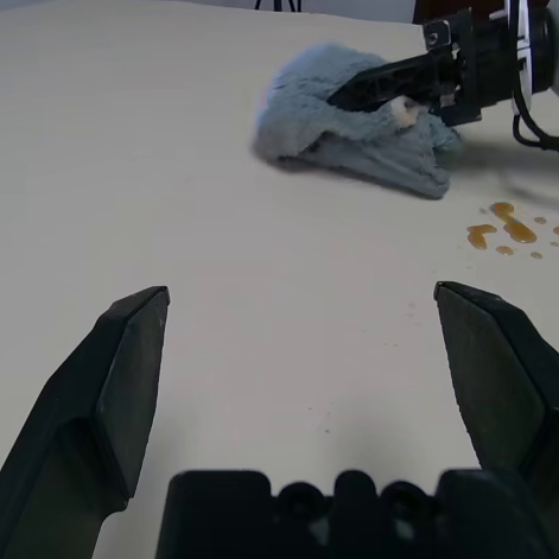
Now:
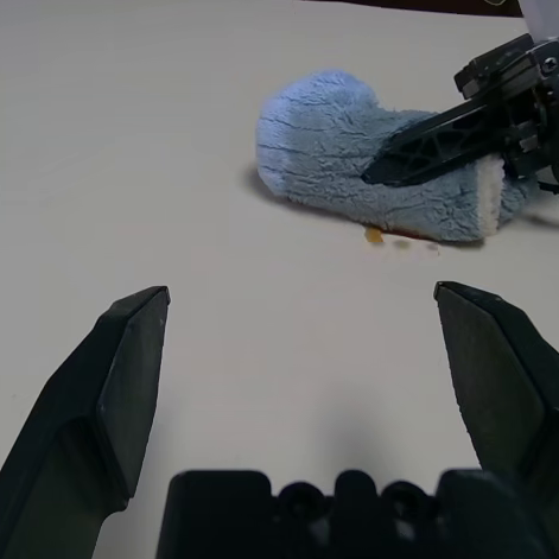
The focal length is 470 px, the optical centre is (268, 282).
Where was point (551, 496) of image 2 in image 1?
on the gripper
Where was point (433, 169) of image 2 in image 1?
moved
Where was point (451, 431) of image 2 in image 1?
out of view
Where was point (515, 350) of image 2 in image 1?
on the gripper
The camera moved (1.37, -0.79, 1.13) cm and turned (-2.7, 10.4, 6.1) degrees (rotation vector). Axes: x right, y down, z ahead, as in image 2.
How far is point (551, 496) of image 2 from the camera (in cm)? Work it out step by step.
Same point in image 1: it moves with the camera, so can't triangulate
Depth by eye ≈ 7.7 cm
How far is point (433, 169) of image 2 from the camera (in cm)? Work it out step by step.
Same point in image 1: it moved, so can't triangulate
Depth by eye ≈ 25.3 cm
